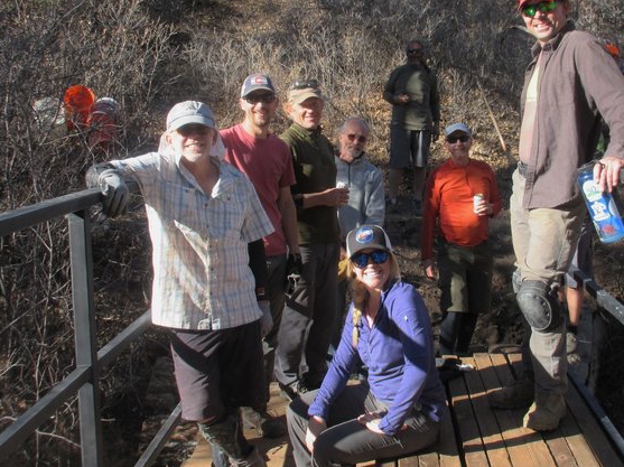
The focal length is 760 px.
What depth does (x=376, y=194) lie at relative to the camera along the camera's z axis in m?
5.02

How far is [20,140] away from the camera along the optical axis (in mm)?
6642

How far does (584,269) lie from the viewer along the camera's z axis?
14.8 feet

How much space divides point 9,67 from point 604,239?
219 inches

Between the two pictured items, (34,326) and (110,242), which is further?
(110,242)

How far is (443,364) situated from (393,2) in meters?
11.0

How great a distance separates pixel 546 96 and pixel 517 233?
2.07ft

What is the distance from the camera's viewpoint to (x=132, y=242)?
26.7 ft

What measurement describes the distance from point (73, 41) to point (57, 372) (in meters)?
3.26

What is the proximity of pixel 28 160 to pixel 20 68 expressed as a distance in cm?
80

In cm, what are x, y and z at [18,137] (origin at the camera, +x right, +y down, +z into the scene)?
(-254, -84, 664)

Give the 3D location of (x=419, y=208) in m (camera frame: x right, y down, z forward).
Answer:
(1.42, -0.33, 9.94)

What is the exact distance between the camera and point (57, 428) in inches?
273

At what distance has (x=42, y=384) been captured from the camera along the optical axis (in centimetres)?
682

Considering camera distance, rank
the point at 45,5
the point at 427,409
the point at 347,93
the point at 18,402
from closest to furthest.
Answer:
the point at 427,409 → the point at 18,402 → the point at 45,5 → the point at 347,93

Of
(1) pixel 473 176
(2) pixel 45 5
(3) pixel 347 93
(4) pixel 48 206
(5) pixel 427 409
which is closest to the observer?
(4) pixel 48 206

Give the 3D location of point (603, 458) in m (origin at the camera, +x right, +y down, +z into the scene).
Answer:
(1.13, 0.88, 2.93)

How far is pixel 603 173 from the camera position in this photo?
103 inches

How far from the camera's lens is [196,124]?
9.31 feet

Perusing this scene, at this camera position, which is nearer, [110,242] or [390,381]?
[390,381]

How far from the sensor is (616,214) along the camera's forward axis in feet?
8.94

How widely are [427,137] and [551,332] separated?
6.43 m

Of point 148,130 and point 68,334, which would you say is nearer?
point 68,334
